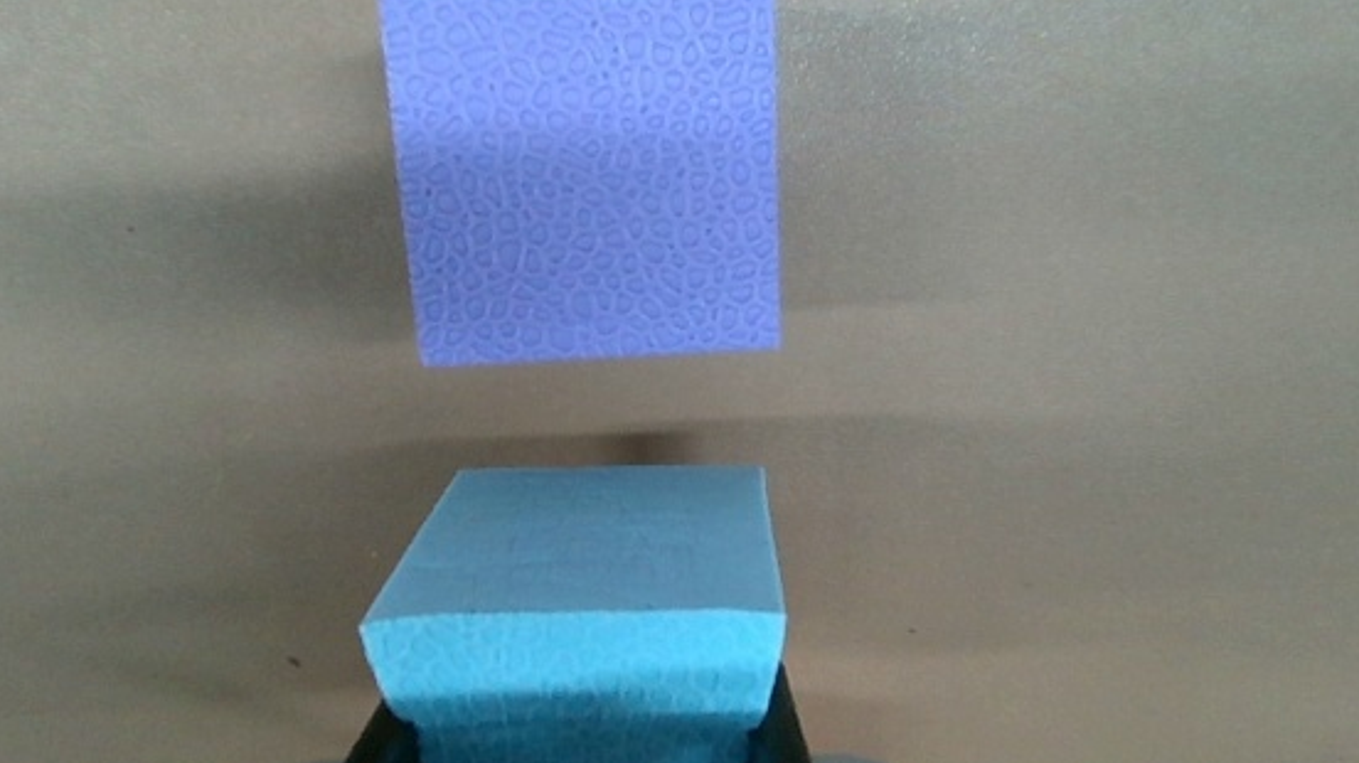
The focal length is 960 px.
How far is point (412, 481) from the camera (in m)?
0.23
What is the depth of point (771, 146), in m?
0.15
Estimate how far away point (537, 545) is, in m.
0.15
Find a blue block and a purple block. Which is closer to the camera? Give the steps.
Blue block: pixel (577, 626), depth ≈ 12.8 cm
Purple block: pixel (582, 119), depth ≈ 14.9 cm
Comparison: 12.8 < 14.9
Answer: blue block
